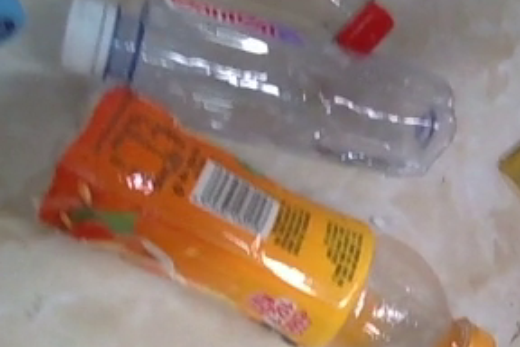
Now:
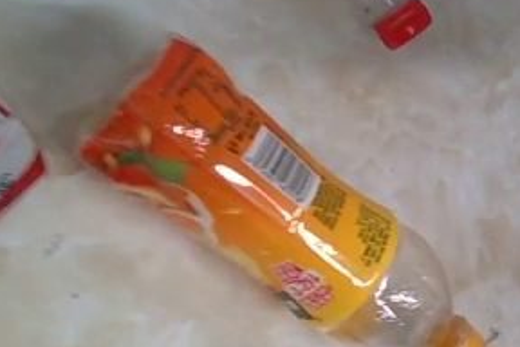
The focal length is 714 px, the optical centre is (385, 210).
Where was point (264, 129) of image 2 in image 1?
[211, 164]
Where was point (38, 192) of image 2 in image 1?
[14, 259]
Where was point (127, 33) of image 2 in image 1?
[87, 88]
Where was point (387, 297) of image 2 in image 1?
[368, 314]
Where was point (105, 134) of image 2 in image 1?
[52, 196]
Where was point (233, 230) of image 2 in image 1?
[197, 269]
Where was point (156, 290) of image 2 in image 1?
[143, 336]
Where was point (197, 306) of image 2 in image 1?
[188, 346]
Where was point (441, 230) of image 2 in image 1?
[449, 229]
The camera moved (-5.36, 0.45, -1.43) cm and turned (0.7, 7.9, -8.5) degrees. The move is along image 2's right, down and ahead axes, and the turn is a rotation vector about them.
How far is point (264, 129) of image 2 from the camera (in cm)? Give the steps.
Match in image 1: (211, 164)
Lens distortion: small
Corrected for the turn = (211, 164) rotated by (-0.7, -7.9, 8.5) degrees = (112, 137)
Disparity in x = 112 - 264 = -152 px
Pixels from centre = 112 - 385 = -273 px
Depth = (focal length × move right - pixels from centre × move ahead) / disparity = (714 × (-5.36) - (-273) × (-1.43)) / (-152) = (-3827.04 - 390.39) / (-152) = -4217.43 / (-152) = 27.7 cm
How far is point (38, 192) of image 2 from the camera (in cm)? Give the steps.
Match in image 1: (14, 259)
Lens distortion: small
Corrected for the turn = (14, 259) rotated by (-0.7, -7.9, 8.5) degrees = (-126, 204)
Disparity in x = -126 - 38 = -164 px
Pixels from centre = -126 - 385 = -511 px
Depth = (focal length × move right - pixels from centre × move ahead) / disparity = (714 × (-5.36) - (-511) × (-1.43)) / (-164) = (-3827.04 - 730.73) / (-164) = -4557.77 / (-164) = 27.8 cm
